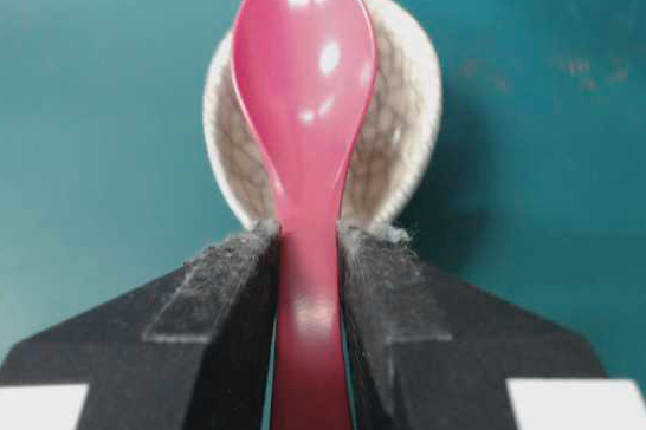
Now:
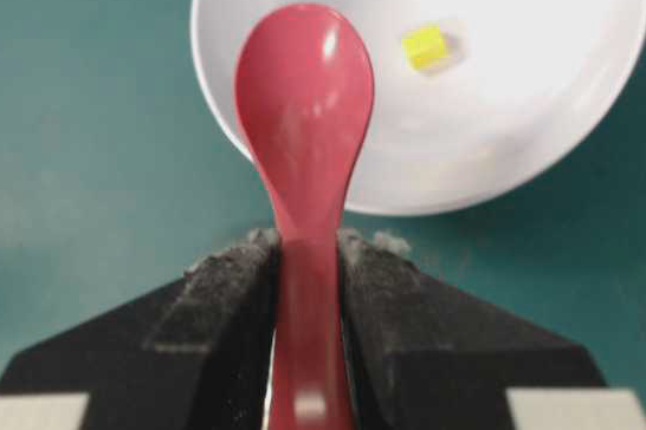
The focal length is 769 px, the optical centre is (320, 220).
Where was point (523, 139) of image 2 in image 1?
out of view
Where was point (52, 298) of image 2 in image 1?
[64, 66]
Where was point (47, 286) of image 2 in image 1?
[61, 54]
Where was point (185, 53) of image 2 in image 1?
out of view
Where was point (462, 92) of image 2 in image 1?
out of view
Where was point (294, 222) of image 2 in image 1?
moved
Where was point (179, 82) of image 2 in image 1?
out of view
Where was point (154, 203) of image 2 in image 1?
out of view
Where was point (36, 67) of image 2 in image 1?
out of view
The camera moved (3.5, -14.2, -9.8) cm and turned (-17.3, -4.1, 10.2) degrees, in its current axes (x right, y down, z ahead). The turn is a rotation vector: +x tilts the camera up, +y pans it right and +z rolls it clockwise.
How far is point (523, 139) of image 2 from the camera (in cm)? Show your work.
Same point in image 1: out of view, so can't triangulate
Estimated depth ≈ 26.5 cm
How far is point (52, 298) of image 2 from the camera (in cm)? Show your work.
Same point in image 1: (64, 66)
Lens distortion: small
With the camera's turn undone = (64, 66) rotated by (17.3, 4.1, -10.2) degrees = (54, -141)
Disparity in y = -141 - 298 = -439 px
Pixels from centre = -141 - 220 = -361 px
Depth = (focal length · move down - pixels from centre · move ahead) / disparity = (769 · (-14.2) - (-361) · (-9.8)) / (-439) = (-10919.8 - 3537.8) / (-439) = -14457.6 / (-439) = 32.9 cm
